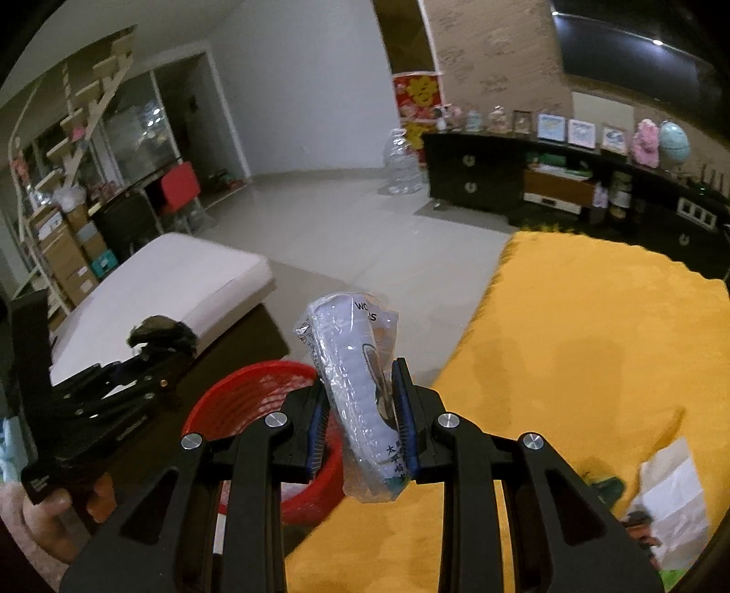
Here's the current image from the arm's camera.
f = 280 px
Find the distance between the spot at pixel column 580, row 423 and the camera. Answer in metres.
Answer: Close to 0.199 metres.
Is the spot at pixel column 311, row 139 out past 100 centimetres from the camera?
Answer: yes
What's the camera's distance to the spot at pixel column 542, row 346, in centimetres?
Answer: 28.2 centimetres from the camera.
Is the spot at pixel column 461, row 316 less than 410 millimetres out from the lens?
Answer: no
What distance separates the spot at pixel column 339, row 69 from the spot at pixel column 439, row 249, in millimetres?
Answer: Just about 1688 millimetres.
